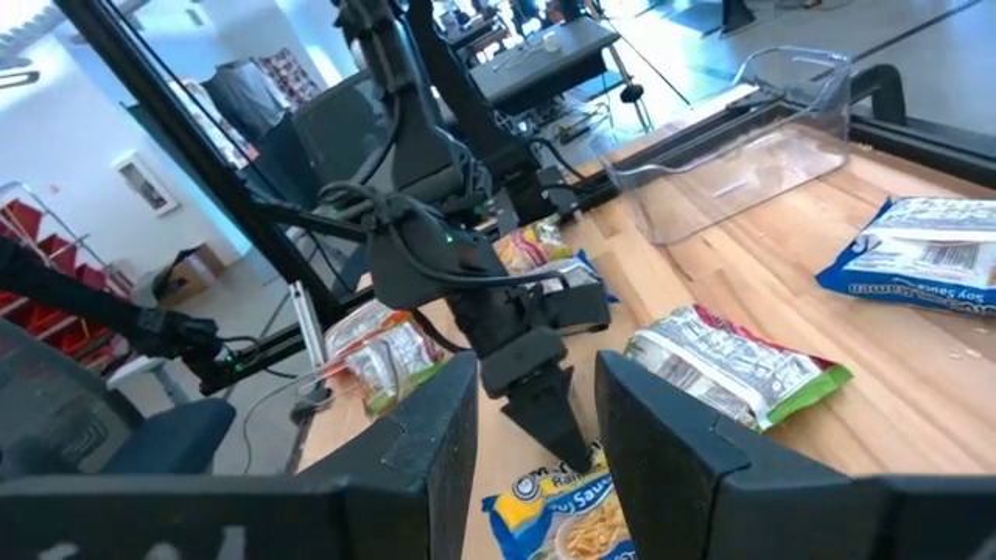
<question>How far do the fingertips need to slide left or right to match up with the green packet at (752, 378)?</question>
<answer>From here, 16.8 centimeters right.</answer>
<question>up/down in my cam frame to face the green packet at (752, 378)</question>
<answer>Down.</answer>
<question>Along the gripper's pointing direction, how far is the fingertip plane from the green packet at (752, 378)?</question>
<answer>Still 20.5 centimeters.</answer>
